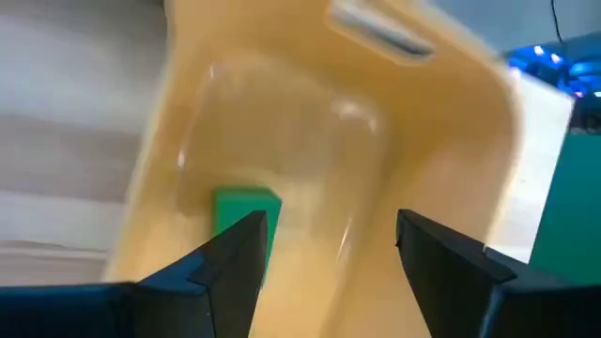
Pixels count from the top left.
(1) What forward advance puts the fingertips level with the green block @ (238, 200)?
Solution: about 3.6 centimeters
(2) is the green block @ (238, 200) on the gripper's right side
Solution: no
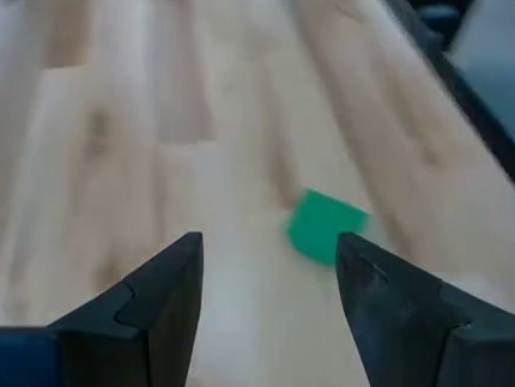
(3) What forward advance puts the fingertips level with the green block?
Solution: about 9.6 centimeters
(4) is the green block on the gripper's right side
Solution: yes
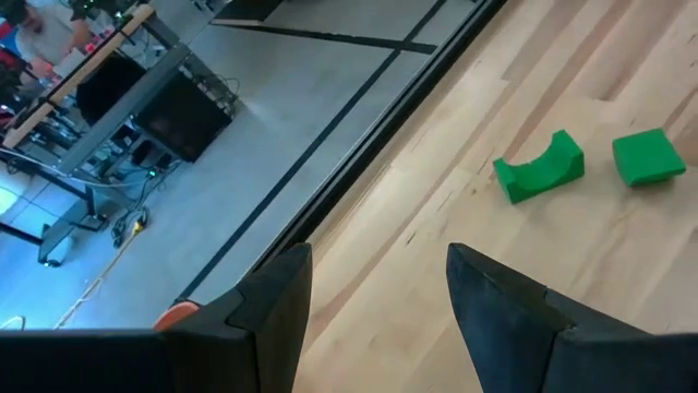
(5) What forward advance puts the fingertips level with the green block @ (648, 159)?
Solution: about 14.4 centimeters
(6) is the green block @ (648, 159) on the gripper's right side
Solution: yes
